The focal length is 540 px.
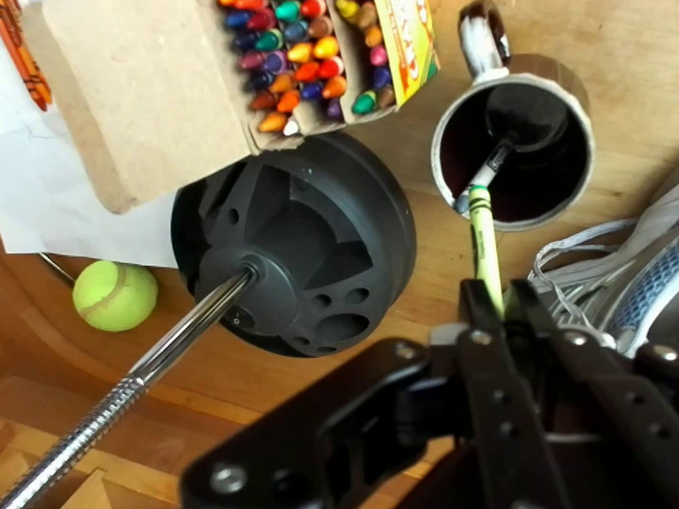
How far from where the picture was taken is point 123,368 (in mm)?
599

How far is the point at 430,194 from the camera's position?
0.364m

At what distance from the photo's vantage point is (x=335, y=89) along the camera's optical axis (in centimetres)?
24.0

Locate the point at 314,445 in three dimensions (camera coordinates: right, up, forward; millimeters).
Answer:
(-4, -32, 92)

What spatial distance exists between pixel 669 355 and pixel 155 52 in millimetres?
198

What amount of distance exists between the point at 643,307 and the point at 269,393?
382 millimetres

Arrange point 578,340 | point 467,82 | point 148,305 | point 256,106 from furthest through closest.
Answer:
point 148,305 → point 467,82 → point 256,106 → point 578,340

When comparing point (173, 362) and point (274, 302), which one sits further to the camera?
point (274, 302)

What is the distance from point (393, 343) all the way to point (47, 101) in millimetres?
419

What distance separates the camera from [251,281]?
0.329 meters

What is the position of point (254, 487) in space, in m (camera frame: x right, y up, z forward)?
(-0.013, -0.035, 0.084)

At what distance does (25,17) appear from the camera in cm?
17.9

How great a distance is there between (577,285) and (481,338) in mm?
207

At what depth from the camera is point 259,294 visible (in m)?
0.339

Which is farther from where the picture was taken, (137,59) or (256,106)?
(256,106)

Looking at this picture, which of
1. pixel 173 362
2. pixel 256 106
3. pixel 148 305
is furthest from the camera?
pixel 148 305

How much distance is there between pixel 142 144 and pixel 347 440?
0.508 ft

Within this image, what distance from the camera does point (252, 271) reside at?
329 millimetres

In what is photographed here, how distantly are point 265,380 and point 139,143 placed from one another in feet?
1.176

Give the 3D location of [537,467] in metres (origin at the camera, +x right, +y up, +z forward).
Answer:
(0.028, -0.031, 0.075)

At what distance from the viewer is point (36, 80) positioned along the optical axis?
1.406 feet

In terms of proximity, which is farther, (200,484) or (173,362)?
(173,362)

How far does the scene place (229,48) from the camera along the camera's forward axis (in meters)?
0.237
